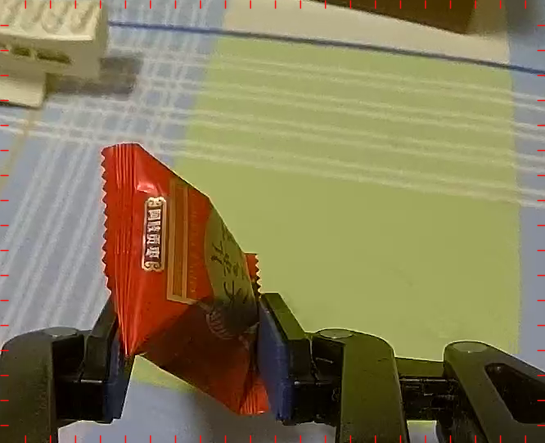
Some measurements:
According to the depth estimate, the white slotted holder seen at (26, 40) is 24.2 centimeters from the camera.
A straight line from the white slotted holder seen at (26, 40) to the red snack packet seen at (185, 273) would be 17.8 centimeters long.
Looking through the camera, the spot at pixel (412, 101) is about 27.1 centimeters away.
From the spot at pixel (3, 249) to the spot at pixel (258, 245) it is 10.5 centimeters.
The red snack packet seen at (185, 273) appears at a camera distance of 11.5 centimeters.
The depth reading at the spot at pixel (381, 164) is 25.5 centimeters.
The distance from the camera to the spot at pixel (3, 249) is 23.6 centimeters.
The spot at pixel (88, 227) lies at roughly 24.2 centimeters from the camera.
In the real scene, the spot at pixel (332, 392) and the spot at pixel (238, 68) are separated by 20.9 centimeters, point to point.
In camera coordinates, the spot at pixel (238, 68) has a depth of 28.1 centimeters.
